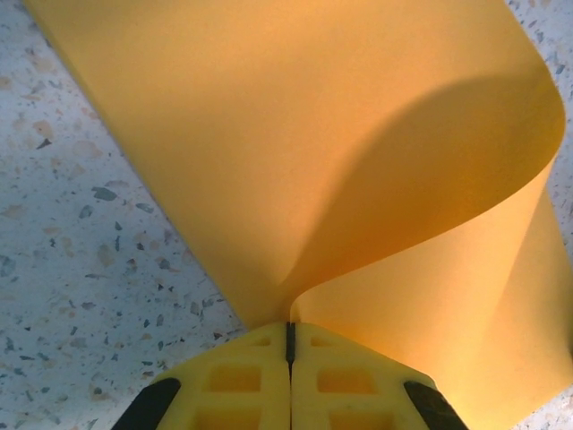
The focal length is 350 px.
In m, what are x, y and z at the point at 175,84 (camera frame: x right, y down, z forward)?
(-0.025, -0.029, 0.078)

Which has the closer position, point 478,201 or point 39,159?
point 39,159

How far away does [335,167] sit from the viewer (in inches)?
3.53

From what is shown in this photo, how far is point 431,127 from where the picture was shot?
9.3 cm

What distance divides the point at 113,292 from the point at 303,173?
0.055 metres

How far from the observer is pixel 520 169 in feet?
0.333

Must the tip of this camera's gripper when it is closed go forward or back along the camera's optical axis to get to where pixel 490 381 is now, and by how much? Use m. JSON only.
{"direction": "forward", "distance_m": 0.023}

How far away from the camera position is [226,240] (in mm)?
87

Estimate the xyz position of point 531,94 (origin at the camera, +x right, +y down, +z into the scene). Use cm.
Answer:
(6.9, -3.4, 9.8)

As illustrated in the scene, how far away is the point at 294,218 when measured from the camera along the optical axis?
90 millimetres

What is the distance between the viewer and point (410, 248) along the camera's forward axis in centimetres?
9.8

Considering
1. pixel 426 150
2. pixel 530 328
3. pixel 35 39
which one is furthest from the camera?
pixel 530 328

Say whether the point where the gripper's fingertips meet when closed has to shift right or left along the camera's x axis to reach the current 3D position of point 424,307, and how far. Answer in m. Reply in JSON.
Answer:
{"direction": "right", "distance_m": 0.039}

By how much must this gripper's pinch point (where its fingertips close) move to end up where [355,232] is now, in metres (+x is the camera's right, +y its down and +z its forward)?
(0.017, -0.029, 0.001)

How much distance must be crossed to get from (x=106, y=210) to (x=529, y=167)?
11.6 centimetres

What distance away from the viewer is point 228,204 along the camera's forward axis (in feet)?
0.281

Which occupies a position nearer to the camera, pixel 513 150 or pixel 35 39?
pixel 35 39

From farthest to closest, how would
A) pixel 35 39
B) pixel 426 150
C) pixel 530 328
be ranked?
pixel 530 328 > pixel 426 150 > pixel 35 39

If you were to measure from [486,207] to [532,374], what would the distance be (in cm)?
6.6

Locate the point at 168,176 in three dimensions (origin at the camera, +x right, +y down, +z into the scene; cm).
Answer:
(-2.8, -0.9, 8.2)

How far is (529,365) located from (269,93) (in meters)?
0.124

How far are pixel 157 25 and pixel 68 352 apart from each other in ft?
0.263

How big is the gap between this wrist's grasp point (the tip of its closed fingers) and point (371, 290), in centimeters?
2.6

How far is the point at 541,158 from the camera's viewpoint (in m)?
0.102

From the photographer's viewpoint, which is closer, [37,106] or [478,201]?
[37,106]

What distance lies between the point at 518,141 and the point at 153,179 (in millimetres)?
101

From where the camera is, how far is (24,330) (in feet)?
0.269
